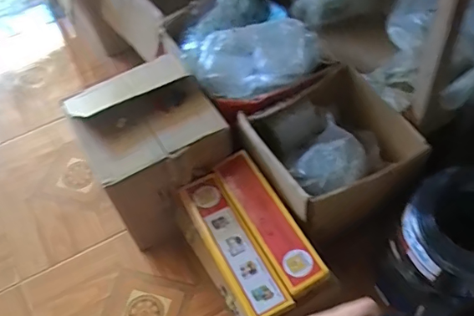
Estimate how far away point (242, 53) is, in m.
0.871
